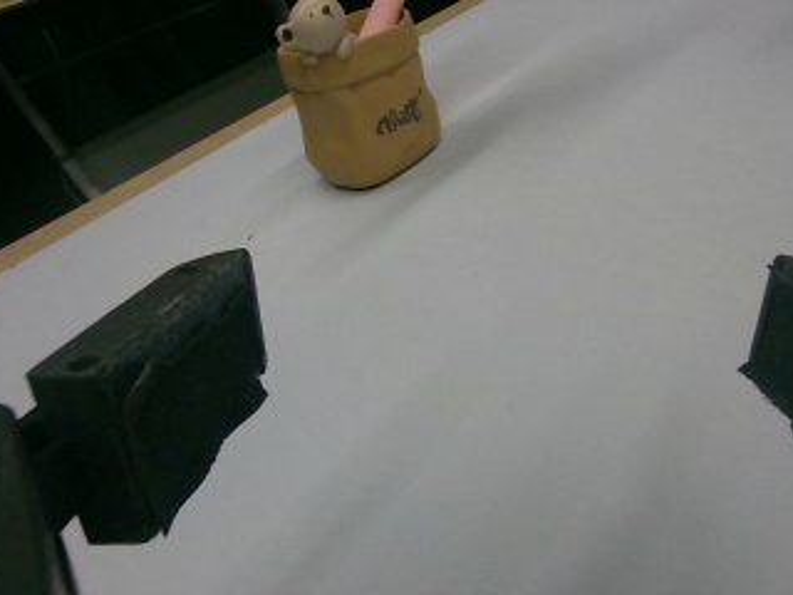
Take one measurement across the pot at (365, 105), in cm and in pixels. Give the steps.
True size ≈ 7.2 cm
Opposite edges: (296, 104), (421, 71)
Size in pixels = sqrt((421 - 296)^2 + (104 - 71)^2) = 129 px
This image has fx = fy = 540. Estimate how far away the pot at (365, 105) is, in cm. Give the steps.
Depth = focal length * true size / size in pixels = 540 * 7.2 / 129 = 30.1 cm
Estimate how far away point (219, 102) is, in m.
1.658
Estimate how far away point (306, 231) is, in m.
0.298
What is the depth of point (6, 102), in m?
1.246
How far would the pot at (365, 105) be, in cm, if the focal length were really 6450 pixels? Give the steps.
Depth = focal length * true size / size in pixels = 6450 * 7.2 / 129 = 360.0 cm
